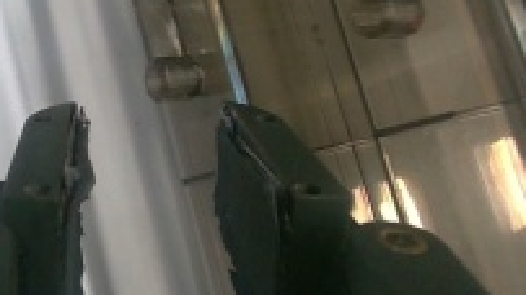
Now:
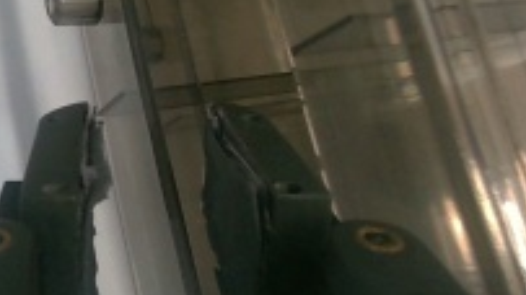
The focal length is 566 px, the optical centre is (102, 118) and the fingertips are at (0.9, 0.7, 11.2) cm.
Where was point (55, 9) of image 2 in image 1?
[160, 87]
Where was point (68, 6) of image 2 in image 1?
[172, 84]
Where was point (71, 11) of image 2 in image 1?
[173, 89]
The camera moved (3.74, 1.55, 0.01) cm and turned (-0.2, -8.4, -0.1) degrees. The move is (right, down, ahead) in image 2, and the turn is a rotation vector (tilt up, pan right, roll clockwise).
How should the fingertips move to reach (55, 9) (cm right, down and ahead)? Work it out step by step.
Match in image 1: (160, 87)
Lens distortion: small
With the camera's turn undone = (160, 87) rotated by (0.2, 8.4, 0.1) degrees = (246, 84)
Parallax in x = 246 - 55 = 191 px
Pixels from centre = 246 - 102 = 144 px
Depth = (focal length · move right - pixels from centre · move ahead) / parallax = (566 · 3.74 - 144 · 0.01) / 191 = (2116.84 - 1.44) / 191 = 2115.4 / 191 = 11.1 cm
Right of the camera = (x - centre x) · depth / focal length = (55 - 102) · 11.1 / 566 = -0.9 cm
Down from the camera = (y - centre y) · depth / focal length = (9 - 118) · 11.1 / 566 = -2.1 cm
Offset = (right, down, depth) - fingertips = (-0.9, -2.1, 11.1) - (0.9, 0.7, 11.2) = (-1.8, -2.8, -0.1) cm
If I closed now, would that point be between the fingertips? no
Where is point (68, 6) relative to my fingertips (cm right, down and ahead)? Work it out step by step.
Match in image 1: (172, 84)
Lens distortion: small
With the camera's turn undone = (172, 84) rotated by (0.2, 8.4, 0.1) degrees = (259, 81)
Parallax in x = 259 - 68 = 191 px
Pixels from centre = 259 - 102 = 157 px
Depth = (focal length · move right - pixels from centre · move ahead) / parallax = (566 · 3.74 - 157 · 0.01) / 191 = (2116.84 - 1.57) / 191 = 2115.27 / 191 = 11.1 cm
Right of the camera = (x - centre x) · depth / focal length = (68 - 102) · 11.1 / 566 = -0.7 cm
Down from the camera = (y - centre y) · depth / focal length = (6 - 118) · 11.1 / 566 = -2.2 cm
Offset = (right, down, depth) - fingertips = (-0.7, -2.2, 11.1) - (0.9, 0.7, 11.2) = (-1.6, -2.9, -0.1) cm
If I closed now, would that point be between the fingertips? no
